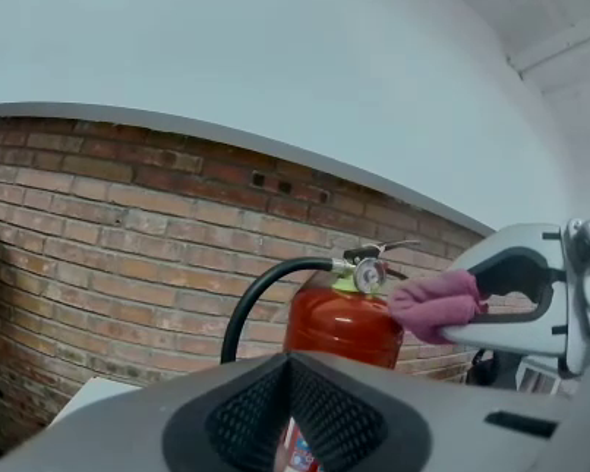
Input: The cloth at (434, 302) to the surface at (492, 219), how far?
a) 874 mm
b) 620 mm
Output: a
Input: The surface at (352, 310) to the surface at (314, 205), how far?
a) 225 mm
b) 465 mm
c) 324 mm
Output: b
Input: The surface at (417, 166) to the surface at (400, 142), how far?
a) 43 mm
b) 21 mm
c) 11 mm
d) 85 mm
Output: d
Input: The surface at (347, 301) to the surface at (431, 377), how far?
a) 961 mm
b) 212 mm
c) 451 mm
Output: a
Input: What's the distance to the surface at (431, 377) from the camera position?
a) 776 mm
b) 1091 mm
c) 552 mm
Output: a
Input: Give the depth of the surface at (400, 142) relative to the camera.
a) 553 mm
b) 1116 mm
Output: a
Input: Nearer to camera: the cloth at (434, 302), or the surface at (347, 301)?
a) the surface at (347, 301)
b) the cloth at (434, 302)
Output: b
